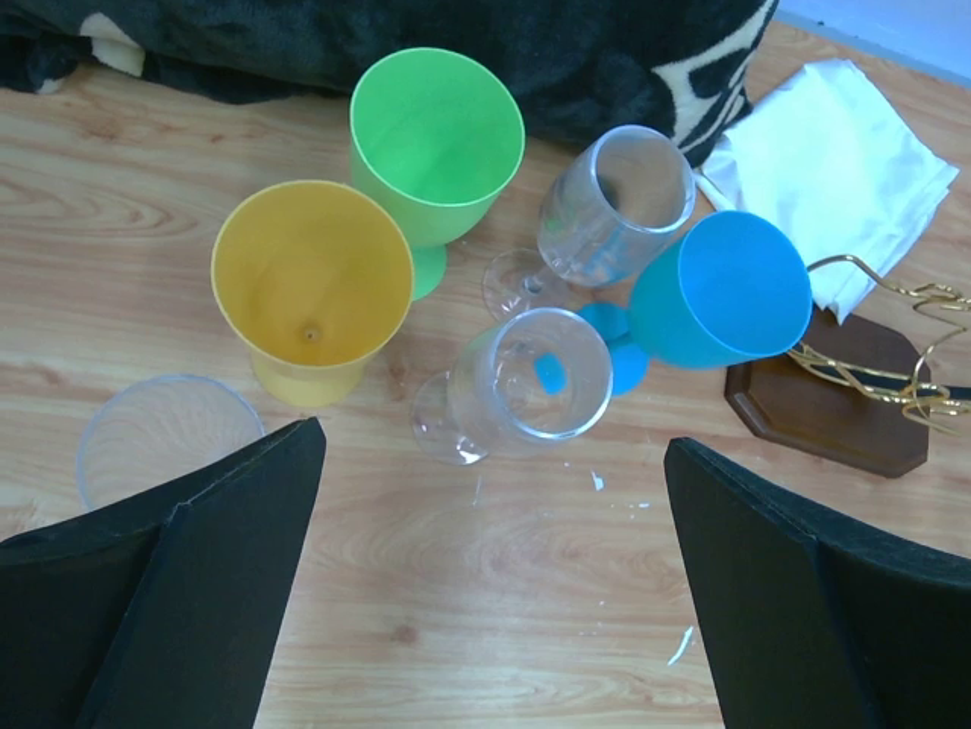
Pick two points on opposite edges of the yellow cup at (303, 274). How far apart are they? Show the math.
Actual size ~ 8.3 cm
Edge pixels: (211, 274), (413, 274)
Size in pixels = 413 - 211 = 202 px
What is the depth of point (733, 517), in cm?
10.7
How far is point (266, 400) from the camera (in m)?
0.390
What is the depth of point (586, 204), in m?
0.289
